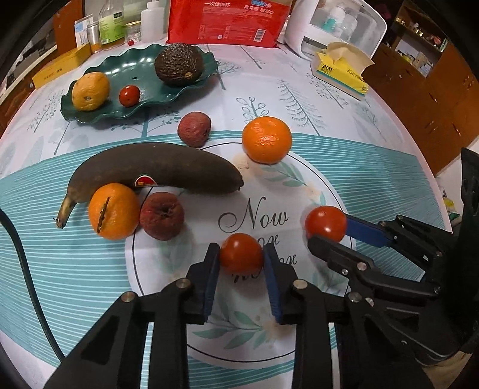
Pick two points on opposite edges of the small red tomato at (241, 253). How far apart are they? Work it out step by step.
Actual size ≈ 2.8 cm
Edges: (241, 276), (242, 232)
Apparent size = √((242 − 241)² + (276 − 232)²) = 44 px
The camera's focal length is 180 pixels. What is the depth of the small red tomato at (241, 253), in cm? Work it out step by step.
Depth = focal length × actual size ÷ apparent size = 180 × 2.8 ÷ 44 = 11.5 cm
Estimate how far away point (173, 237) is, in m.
0.115
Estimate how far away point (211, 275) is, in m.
0.087
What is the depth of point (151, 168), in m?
0.116
